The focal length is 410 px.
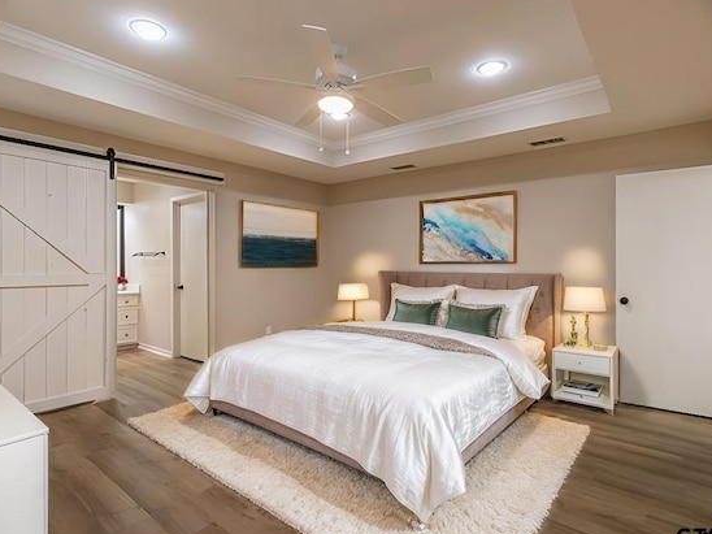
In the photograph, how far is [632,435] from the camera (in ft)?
10.1

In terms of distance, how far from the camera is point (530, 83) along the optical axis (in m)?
3.39

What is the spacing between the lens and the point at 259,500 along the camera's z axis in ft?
7.20

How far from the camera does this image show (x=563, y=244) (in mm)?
4257

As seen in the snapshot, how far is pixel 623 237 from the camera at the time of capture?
3.77m

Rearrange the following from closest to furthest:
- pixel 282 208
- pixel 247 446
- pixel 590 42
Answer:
pixel 590 42 → pixel 247 446 → pixel 282 208

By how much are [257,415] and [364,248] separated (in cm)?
333

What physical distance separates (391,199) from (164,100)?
10.1 ft

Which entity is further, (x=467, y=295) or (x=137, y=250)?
(x=137, y=250)

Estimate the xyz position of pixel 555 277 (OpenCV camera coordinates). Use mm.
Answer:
(2025, 106, 4208)

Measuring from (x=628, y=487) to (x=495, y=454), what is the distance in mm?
727

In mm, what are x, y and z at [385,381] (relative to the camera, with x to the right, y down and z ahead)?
(167, 659, 2360)

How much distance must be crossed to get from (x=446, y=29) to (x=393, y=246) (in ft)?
10.6

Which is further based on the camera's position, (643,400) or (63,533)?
(643,400)

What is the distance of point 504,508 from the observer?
7.01ft

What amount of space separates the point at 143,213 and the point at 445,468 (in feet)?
19.3

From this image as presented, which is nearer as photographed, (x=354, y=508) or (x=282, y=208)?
(x=354, y=508)

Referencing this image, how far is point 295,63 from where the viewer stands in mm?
3047

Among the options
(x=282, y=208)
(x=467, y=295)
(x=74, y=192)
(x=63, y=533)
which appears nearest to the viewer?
(x=63, y=533)

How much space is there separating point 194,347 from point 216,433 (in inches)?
103

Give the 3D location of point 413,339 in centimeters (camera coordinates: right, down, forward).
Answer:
(47, 60, 336)

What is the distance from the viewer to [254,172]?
5.23m

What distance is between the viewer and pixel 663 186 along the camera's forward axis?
359 cm
